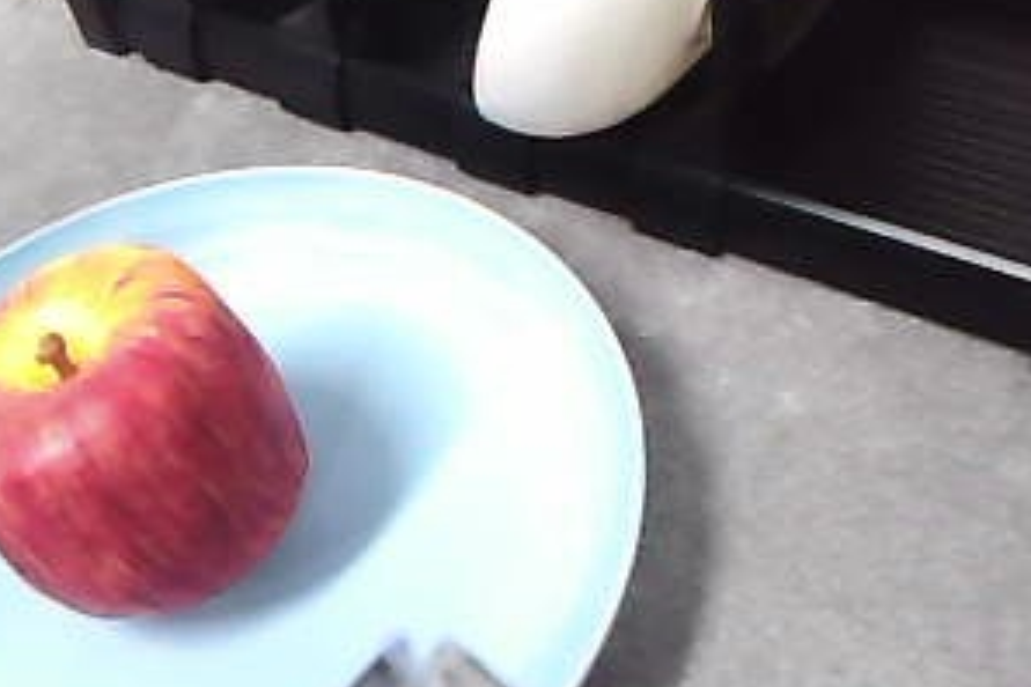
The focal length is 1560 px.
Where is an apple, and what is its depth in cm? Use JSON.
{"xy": [112, 435], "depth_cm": 29.2}
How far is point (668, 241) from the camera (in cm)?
38.5
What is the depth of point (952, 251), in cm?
33.7
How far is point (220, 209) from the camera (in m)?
0.397
